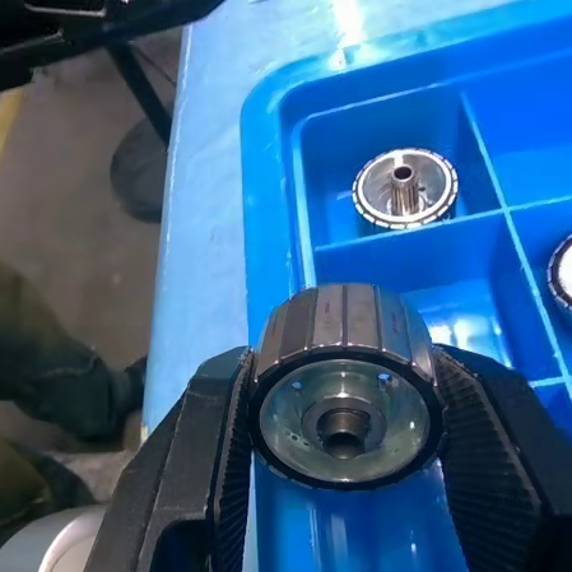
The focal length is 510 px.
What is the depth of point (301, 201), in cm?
15.1
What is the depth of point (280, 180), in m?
0.14
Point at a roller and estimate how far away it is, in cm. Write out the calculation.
Location: (405, 187)
Edges: (354, 202), (455, 173)
Size in pixels = sqrt((455 - 354)^2 + (202 - 173)^2) = 105 px
True size ≈ 3.3 cm
Distance = focal length * true size / size in pixels = 510 * 3.3 / 105 = 16.0 cm
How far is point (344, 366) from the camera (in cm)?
8.6
